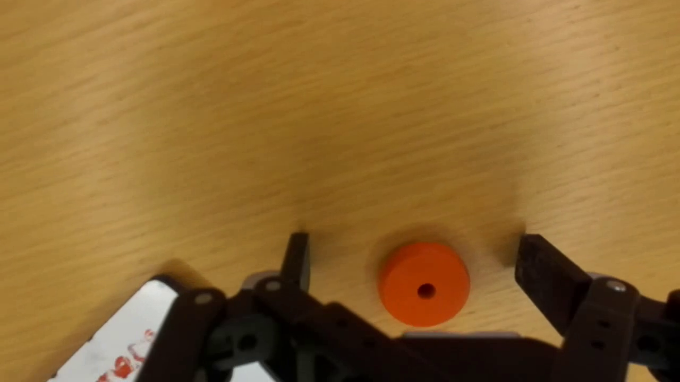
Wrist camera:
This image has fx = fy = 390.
Please tell me the depth of the surface at 220,117 as seen from the camera.
A. 0.064 metres
B. 0.220 metres
C. 0.146 metres
D. 0.096 metres
Answer: C
Distance of the surface at 78,357 relative to the surface at 426,101?
A. 0.105 metres
B. 0.184 metres
Answer: B
Would you say the surface at 566,357 lies more than 0.1 metres from where the camera is?
A. Yes
B. No
Answer: B
depth of the surface at 78,357
A. 0.349 metres
B. 0.085 metres
C. 0.172 metres
Answer: C
Which is the far one, the surface at 426,101 or the surface at 322,335?
A. the surface at 322,335
B. the surface at 426,101
Answer: B
